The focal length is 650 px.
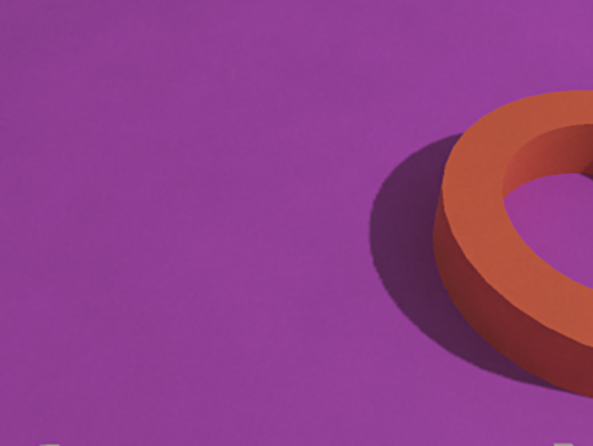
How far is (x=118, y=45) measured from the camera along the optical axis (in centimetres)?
31.0

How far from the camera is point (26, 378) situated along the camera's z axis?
196 mm

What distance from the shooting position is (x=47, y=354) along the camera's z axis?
201 millimetres

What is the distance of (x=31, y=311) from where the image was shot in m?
0.21

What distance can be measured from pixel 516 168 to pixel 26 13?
25.0 cm

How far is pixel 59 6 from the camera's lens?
335 mm

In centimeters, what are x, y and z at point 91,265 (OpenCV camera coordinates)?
(-7.0, 1.5, 22.3)

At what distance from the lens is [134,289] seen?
0.709ft

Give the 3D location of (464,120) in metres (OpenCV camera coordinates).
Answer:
(0.069, -0.042, 0.268)

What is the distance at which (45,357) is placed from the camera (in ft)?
0.66

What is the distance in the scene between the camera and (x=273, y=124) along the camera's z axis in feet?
0.88

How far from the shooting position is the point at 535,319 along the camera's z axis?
0.18m

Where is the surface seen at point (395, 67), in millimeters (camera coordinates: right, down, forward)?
(44, -69, 292)
